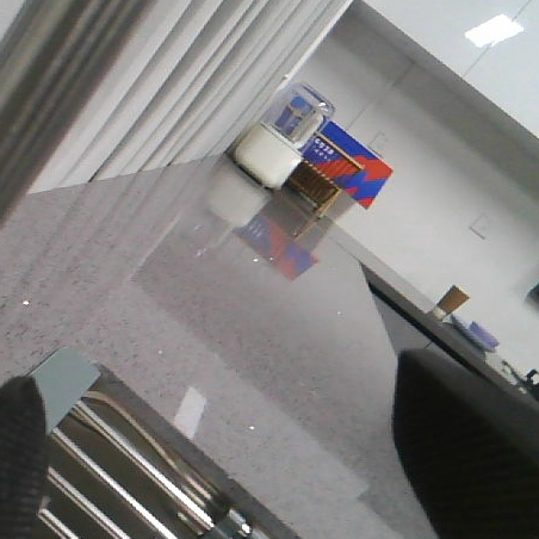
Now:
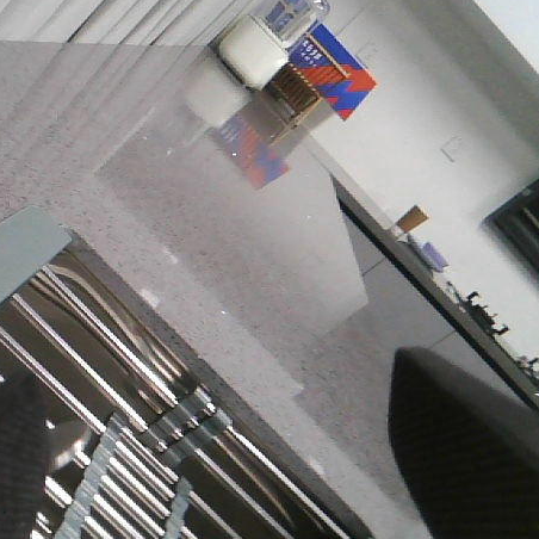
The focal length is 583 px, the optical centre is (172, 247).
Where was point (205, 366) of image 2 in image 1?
[236, 486]
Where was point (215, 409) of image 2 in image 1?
[250, 530]
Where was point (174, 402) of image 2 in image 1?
[210, 525]
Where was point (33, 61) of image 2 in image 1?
[61, 207]
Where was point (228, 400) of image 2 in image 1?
[262, 519]
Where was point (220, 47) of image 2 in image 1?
[235, 153]
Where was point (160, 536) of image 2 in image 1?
out of view
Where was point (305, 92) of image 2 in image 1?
[324, 185]
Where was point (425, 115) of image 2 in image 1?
[446, 195]
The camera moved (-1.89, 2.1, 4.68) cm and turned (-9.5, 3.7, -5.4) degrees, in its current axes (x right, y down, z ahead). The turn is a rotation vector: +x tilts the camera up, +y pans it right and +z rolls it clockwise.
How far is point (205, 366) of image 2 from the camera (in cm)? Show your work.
Same point in image 1: (236, 486)
Lens distortion: small
Without the rotation = (236, 486) rotated by (9.5, -3.7, 5.4) degrees = (179, 382)
Shift in x = 179 − 205 = -26 px
Pixels from centre = 179 − 172 = 7 px
Depth = (focal length × move right − pixels from centre × move ahead) / shift = (583 × (-1.89) − 7 × 4.68) / (-26) = (-1101.87 − 32.76) / (-26) = -1134.63 / (-26) = 43.6 cm
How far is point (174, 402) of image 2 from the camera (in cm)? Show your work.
Same point in image 1: (210, 525)
Lens distortion: small
Without the rotation = (210, 525) rotated by (9.5, -3.7, 5.4) degrees = (151, 414)
Shift in x = 151 − 174 = -23 px
Pixels from centre = 151 − 172 = -21 px
Depth = (focal length × move right − pixels from centre × move ahead) / shift = (583 × (-1.89) − (-21) × 4.68) / (-23) = (-1101.87 − (-98.28)) / (-23) = -1003.59 / (-23) = 43.6 cm
